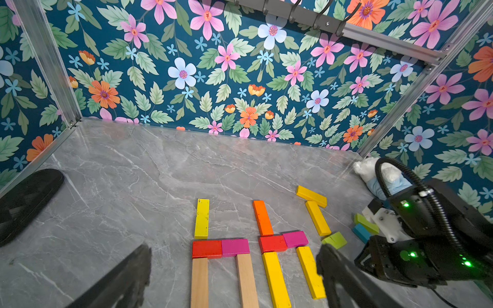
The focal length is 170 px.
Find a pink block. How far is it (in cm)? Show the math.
Pixel: (235, 247)
Opposite edges: (222, 248), (248, 247)
Span in the image = sqrt((248 - 222)^2 + (248 - 247)^2) = 26 px
Real span: about 5.8 cm
Depth = focal length * real span / span in the image = 170 * 5.8 / 26 = 37.9 cm
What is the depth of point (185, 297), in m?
0.302
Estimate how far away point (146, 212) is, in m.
0.392
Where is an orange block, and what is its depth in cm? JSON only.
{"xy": [266, 230], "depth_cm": 41.5}
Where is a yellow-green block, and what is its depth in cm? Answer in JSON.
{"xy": [307, 260], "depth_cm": 38.5}
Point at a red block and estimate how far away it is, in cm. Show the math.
Pixel: (208, 249)
Opposite edges: (192, 249), (221, 249)
Span in the image = 221 - 192 = 29 px
Real span: about 5.9 cm
Depth = focal length * real span / span in the image = 170 * 5.9 / 29 = 34.6 cm
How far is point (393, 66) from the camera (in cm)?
58.5
